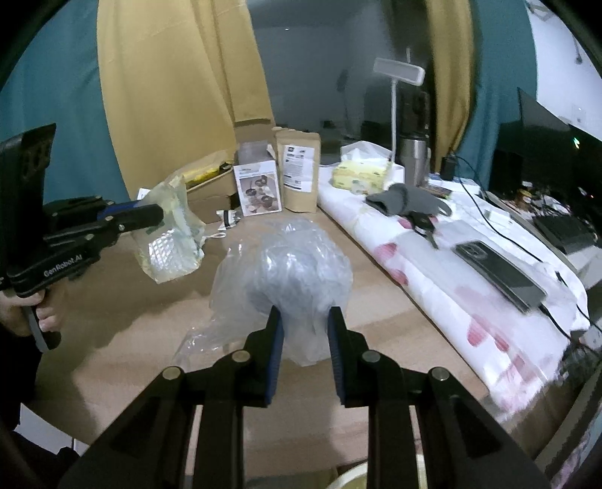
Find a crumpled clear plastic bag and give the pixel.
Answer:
[290, 263]

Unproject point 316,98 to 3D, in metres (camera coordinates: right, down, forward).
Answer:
(0.041, -0.507, 0.647)

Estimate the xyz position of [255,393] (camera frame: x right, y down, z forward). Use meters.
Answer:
(-0.016, 0.047, 0.064)

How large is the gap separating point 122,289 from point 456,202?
787 mm

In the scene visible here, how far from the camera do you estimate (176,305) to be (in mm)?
303

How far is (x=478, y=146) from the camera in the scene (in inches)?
20.65

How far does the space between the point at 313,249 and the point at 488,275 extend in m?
0.272

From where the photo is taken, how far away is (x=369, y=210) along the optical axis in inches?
15.88

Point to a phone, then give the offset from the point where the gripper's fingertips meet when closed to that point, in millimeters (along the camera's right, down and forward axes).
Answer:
(500, 271), offset (276, -8, 107)

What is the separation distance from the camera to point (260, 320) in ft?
0.399

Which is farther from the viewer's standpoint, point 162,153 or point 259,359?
point 162,153

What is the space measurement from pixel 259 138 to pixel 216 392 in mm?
543

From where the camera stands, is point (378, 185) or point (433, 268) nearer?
point (433, 268)

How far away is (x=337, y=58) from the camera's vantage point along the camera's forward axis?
561mm

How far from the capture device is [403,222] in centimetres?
36.8

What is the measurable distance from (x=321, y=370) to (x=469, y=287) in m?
0.205

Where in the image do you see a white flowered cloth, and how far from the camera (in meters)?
(433, 263), 0.275 meters

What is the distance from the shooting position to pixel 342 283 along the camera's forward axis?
113 mm

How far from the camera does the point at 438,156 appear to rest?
606 millimetres

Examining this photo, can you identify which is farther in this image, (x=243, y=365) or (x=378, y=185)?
(x=378, y=185)
